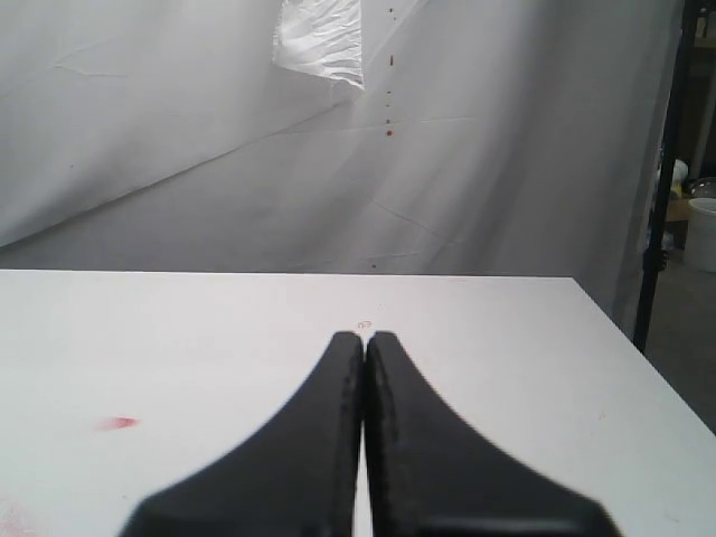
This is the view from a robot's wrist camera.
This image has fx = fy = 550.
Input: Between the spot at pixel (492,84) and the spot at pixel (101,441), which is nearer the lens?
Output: the spot at pixel (101,441)
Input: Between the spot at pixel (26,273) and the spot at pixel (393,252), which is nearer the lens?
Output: the spot at pixel (26,273)
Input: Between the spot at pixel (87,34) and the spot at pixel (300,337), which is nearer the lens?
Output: the spot at pixel (300,337)
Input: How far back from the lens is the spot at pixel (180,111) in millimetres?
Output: 900 mm
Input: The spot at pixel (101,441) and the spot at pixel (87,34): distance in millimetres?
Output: 669 mm
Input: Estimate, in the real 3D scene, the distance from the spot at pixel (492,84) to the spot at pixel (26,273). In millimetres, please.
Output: 736 mm
